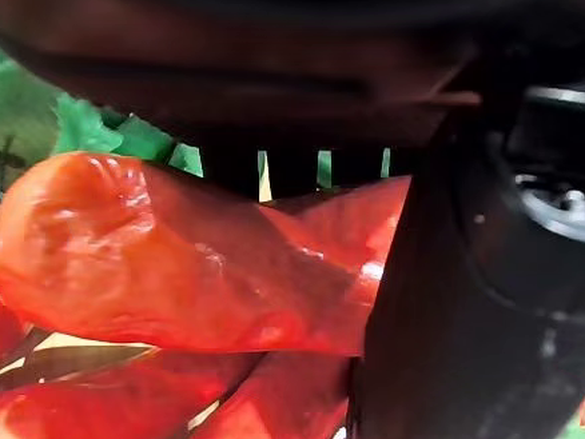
Between the spot at pixel 484,363 and the spot at pixel 378,143, which is further from where the shot was taken? the spot at pixel 378,143
Of the two, the spot at pixel 64,314 and the spot at pixel 561,296, which one is farther back? the spot at pixel 64,314
Let me know the depth of the spot at pixel 405,360. (in mm) 68 millimetres
Give me the direct distance from the spot at pixel 561,296 to the spot at pixel 405,360. (in mm) 27 millimetres
What depth would a depth sensor at the camera report for the spot at pixel 119,234, in mm? 74 millimetres
